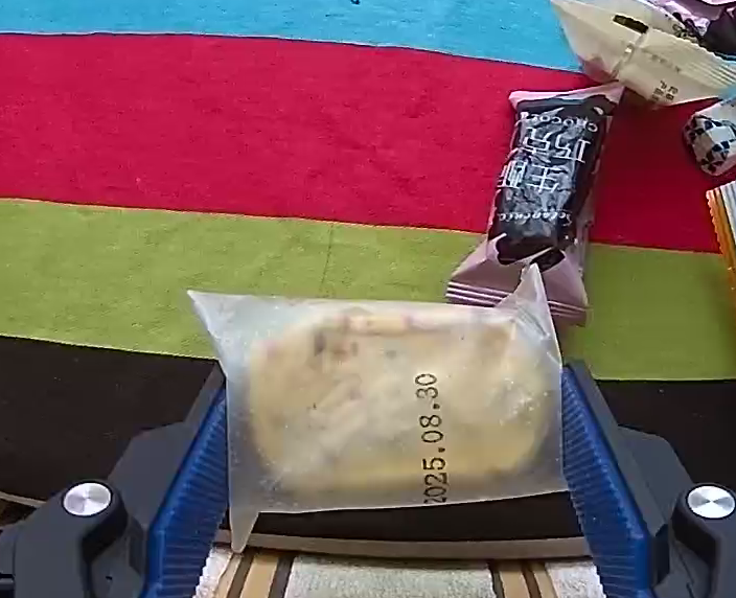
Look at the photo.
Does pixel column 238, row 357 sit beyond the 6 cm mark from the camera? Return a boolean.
true

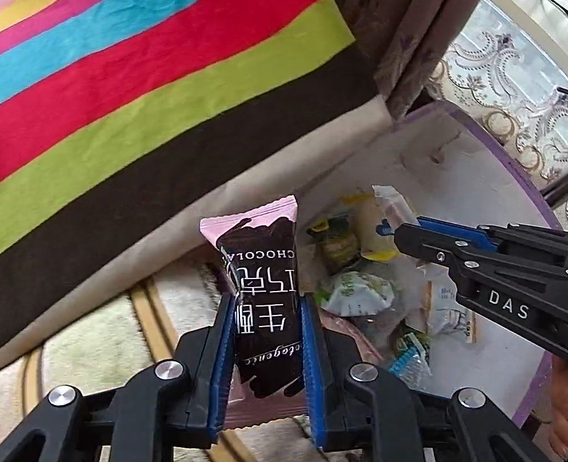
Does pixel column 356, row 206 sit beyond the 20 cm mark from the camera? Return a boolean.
true

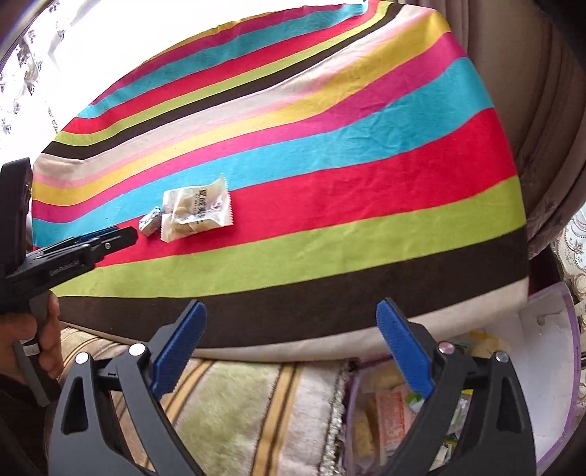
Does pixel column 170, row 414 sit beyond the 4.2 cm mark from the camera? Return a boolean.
true

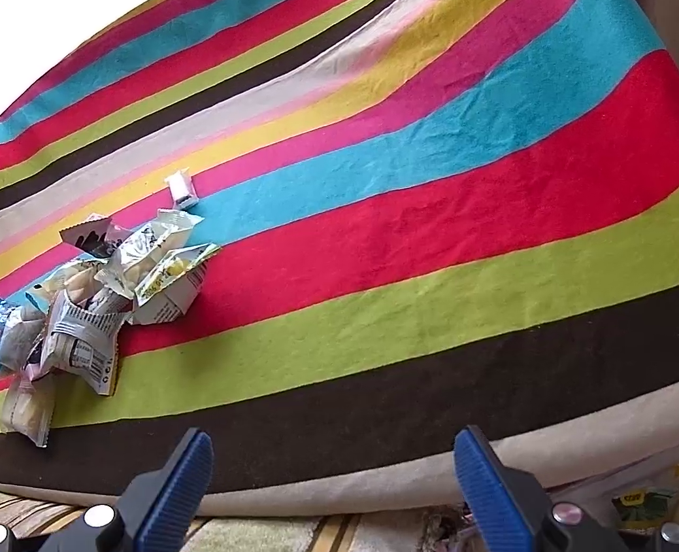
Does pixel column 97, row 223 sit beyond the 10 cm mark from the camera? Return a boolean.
true

